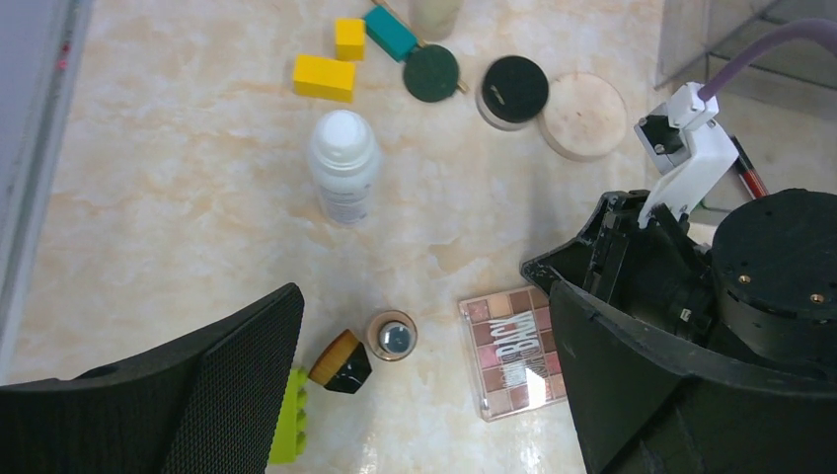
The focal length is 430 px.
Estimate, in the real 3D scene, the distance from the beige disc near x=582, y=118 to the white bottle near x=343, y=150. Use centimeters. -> Roughly 27.4 cm.
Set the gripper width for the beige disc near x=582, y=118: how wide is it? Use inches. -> 3.2 in wide.
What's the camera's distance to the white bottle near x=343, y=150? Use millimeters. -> Close to 218 mm.
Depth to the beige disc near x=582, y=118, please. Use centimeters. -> Around 40.3 cm.
